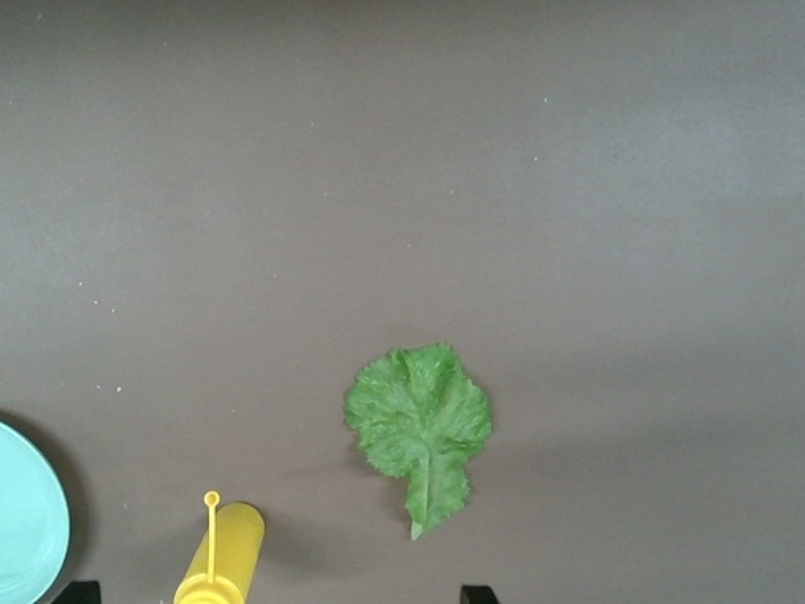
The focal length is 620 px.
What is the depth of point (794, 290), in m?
0.51
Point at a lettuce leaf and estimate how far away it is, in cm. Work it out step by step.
Position in the image: (420, 417)
Endpoints: (384, 355), (466, 496)
Size in pixels = √((466 - 384)² + (496 - 355)²) = 163 px
Real size ≈ 14.2 cm
Distance = focal length · real size / size in pixels = 620 · 14.2 / 163 = 54.0 cm
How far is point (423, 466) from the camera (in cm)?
52.2
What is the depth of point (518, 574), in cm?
55.3
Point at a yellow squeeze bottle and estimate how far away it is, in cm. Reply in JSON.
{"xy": [213, 592], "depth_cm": 40.4}
